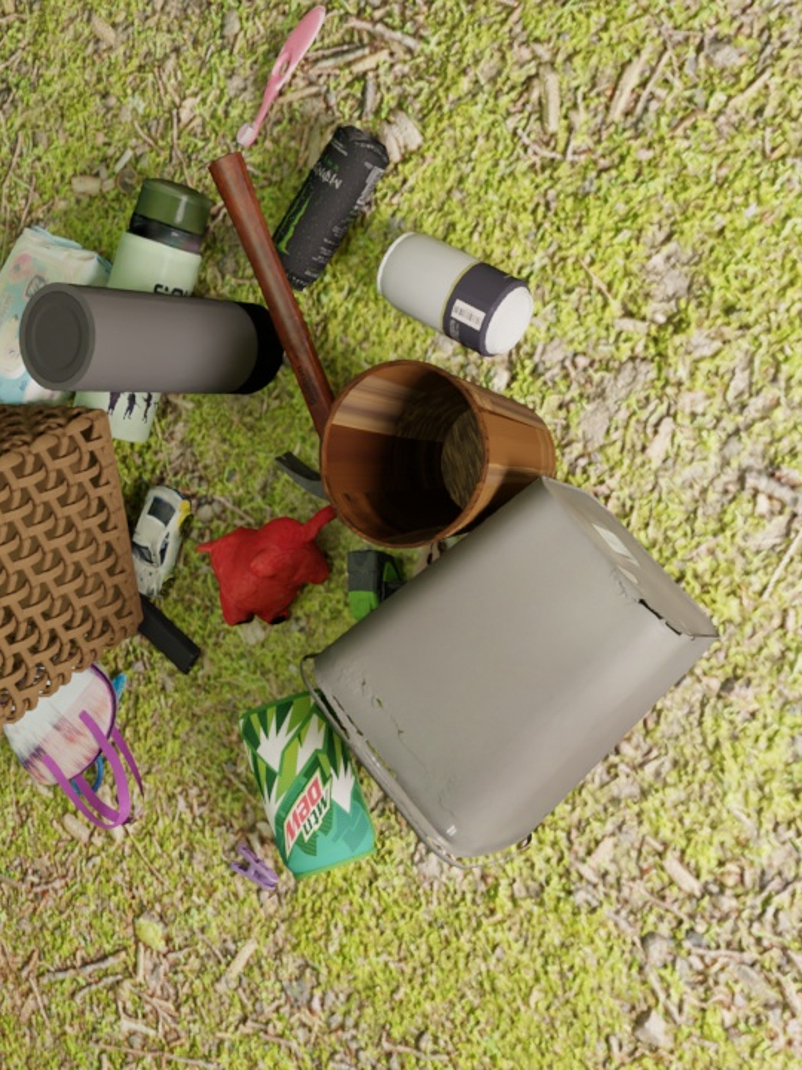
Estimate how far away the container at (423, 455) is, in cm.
101.9
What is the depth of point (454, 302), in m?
1.04
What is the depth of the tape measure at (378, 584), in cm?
111.7
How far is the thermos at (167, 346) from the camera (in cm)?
112.7
